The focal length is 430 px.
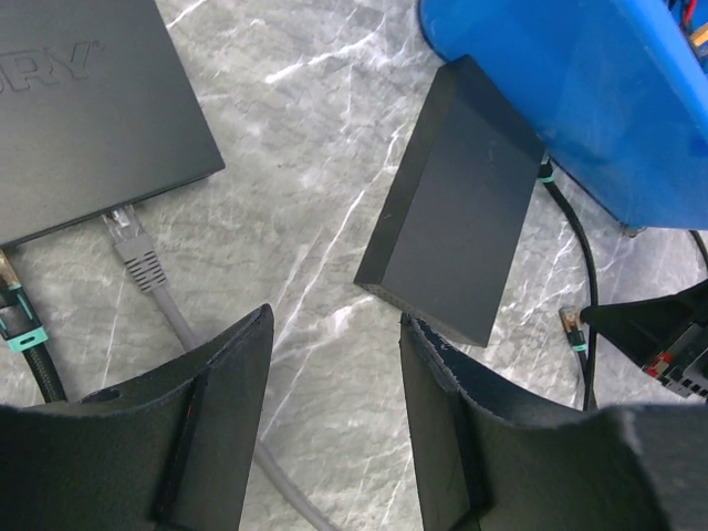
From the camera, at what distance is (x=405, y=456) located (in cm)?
27.2

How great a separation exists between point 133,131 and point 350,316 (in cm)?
14.2

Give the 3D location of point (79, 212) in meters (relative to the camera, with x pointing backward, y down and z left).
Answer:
(-0.150, -0.019, 0.095)

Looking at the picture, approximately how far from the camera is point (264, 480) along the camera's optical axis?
0.217 metres

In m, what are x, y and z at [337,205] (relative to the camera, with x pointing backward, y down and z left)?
(-0.241, -0.035, 0.008)

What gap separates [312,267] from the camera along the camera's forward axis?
0.232 metres

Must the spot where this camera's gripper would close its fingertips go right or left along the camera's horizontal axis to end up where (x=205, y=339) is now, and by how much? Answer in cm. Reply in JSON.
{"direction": "left", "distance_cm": 6.2}

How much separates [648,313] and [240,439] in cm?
36.5

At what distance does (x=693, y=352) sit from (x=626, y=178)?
0.460ft

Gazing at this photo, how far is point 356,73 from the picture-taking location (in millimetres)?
249

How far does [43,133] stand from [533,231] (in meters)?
0.328

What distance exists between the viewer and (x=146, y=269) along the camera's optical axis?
172mm

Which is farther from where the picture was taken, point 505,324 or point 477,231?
point 505,324

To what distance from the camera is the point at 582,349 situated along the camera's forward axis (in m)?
0.394

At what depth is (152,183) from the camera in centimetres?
16.4

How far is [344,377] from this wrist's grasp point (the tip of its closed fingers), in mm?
105

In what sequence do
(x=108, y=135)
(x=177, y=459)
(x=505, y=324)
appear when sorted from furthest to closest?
(x=505, y=324) > (x=108, y=135) > (x=177, y=459)

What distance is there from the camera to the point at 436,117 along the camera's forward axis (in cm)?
26.2

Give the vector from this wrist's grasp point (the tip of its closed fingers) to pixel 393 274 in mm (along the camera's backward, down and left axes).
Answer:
(-83, -14, -28)

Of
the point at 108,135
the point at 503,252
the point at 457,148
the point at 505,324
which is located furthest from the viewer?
the point at 505,324

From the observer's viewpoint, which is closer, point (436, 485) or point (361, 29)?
point (436, 485)

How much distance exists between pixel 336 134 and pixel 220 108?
6.5 centimetres

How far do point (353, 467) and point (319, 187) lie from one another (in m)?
0.160

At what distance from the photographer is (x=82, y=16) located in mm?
149

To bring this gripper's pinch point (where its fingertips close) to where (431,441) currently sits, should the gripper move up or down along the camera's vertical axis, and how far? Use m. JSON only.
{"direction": "down", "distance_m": 0.019}

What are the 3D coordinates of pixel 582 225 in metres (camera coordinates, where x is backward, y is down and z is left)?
(-0.401, -0.040, -0.214)
